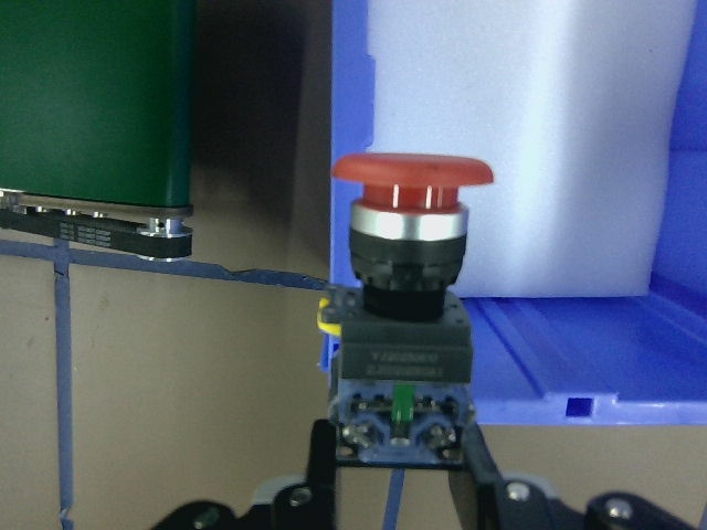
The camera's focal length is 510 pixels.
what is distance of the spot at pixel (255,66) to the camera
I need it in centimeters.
30.5cm
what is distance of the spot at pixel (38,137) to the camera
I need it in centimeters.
24.8cm
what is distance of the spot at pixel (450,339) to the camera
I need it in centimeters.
12.6cm
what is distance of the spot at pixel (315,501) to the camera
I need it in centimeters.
10.9cm
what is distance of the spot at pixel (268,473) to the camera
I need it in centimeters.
37.3cm
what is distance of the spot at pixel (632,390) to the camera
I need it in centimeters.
22.5cm
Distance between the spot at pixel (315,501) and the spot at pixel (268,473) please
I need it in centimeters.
28.8cm
